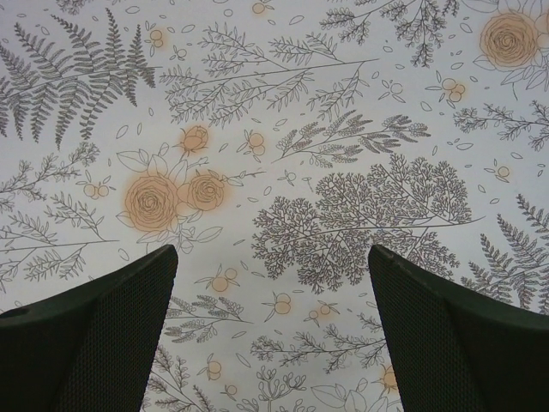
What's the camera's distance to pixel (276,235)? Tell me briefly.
Pixel (276,235) is at a depth of 9 inches.
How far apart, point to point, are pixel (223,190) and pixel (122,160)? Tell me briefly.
Pixel (122,160) lies at a distance from pixel (223,190) of about 3 inches.
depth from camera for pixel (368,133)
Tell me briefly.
Measured from the camera, pixel (368,133) is 9 inches away.
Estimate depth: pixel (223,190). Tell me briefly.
Pixel (223,190) lies at roughly 10 inches from the camera.
